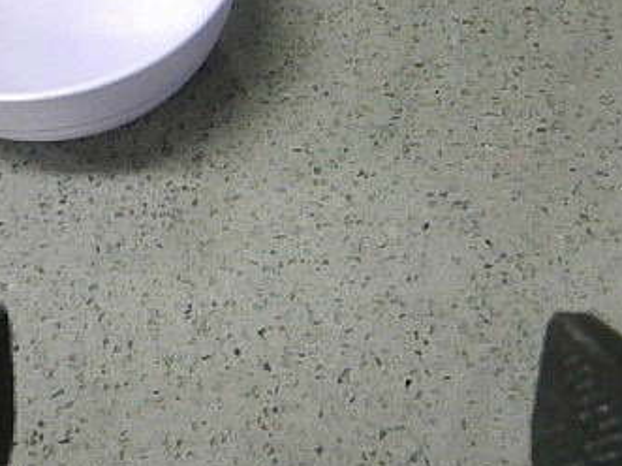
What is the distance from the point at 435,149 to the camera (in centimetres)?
32.6

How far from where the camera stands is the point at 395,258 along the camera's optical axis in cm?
30.5

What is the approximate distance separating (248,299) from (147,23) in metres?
0.114

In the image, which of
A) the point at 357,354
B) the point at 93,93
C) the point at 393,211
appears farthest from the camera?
the point at 393,211

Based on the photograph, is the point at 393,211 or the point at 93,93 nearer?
the point at 93,93

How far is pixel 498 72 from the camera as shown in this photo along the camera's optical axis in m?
0.344

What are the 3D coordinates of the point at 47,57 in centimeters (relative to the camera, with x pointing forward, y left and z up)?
(33.2, 9.5, 6.4)

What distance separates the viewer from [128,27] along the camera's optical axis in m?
0.338

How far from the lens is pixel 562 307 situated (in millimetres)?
297

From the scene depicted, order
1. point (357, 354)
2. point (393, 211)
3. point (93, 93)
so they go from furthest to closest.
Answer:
point (393, 211) > point (357, 354) > point (93, 93)

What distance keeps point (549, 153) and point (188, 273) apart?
0.131 metres

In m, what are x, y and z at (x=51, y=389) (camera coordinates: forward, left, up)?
(0.281, 0.077, -0.046)

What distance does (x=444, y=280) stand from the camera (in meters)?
0.301

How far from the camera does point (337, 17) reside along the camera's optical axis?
13.99 inches

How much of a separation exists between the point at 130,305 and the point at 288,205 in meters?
0.061

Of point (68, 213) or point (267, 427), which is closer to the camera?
point (267, 427)

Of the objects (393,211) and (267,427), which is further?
(393,211)

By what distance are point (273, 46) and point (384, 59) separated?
0.042 meters

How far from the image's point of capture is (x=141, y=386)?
0.282 m

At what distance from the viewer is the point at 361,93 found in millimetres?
338

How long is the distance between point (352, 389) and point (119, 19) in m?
0.161

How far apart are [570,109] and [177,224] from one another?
5.73 inches

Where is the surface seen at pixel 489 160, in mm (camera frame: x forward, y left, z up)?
(324, -62, 25)
